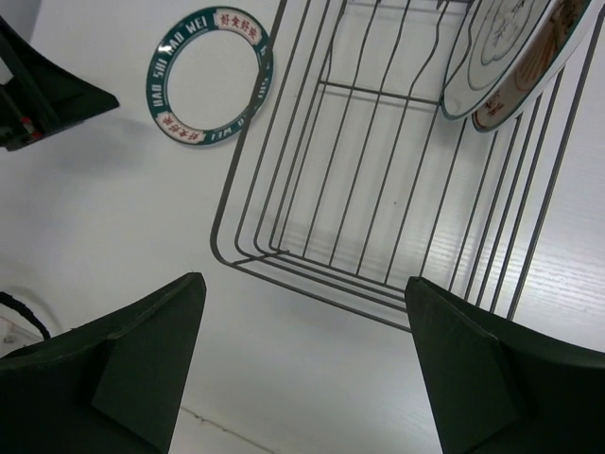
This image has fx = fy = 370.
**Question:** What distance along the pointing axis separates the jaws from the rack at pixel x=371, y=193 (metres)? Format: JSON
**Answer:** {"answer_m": 0.216}

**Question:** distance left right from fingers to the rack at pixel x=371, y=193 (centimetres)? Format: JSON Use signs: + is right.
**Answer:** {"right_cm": 7.2}

